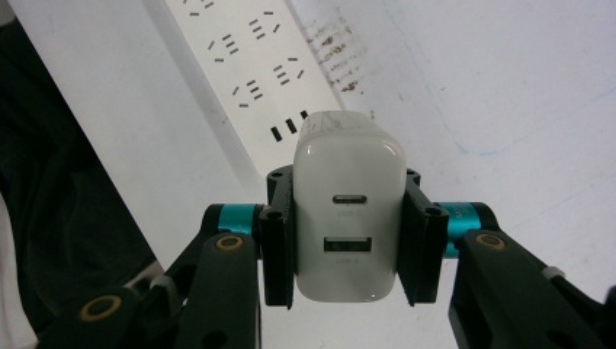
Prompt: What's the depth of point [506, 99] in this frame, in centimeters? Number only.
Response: 28.6

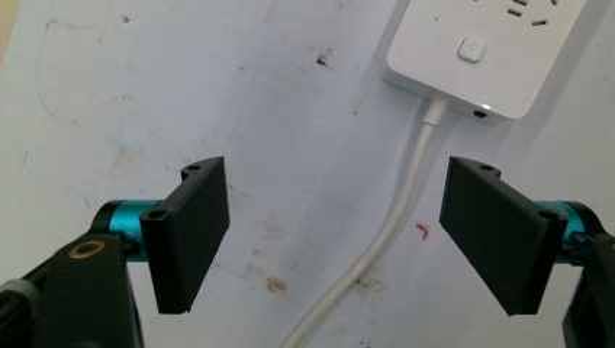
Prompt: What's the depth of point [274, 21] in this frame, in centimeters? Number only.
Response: 22.0

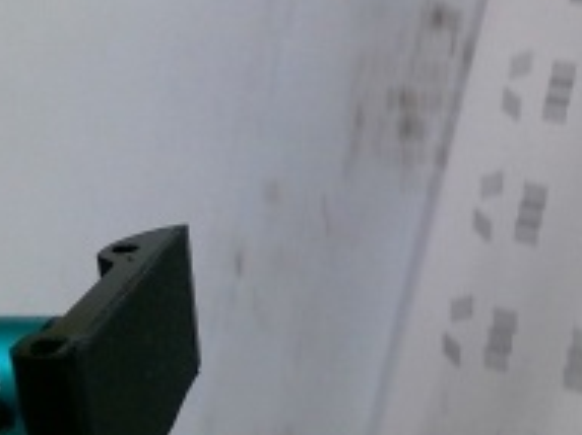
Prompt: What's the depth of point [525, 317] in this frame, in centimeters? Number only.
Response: 20.2

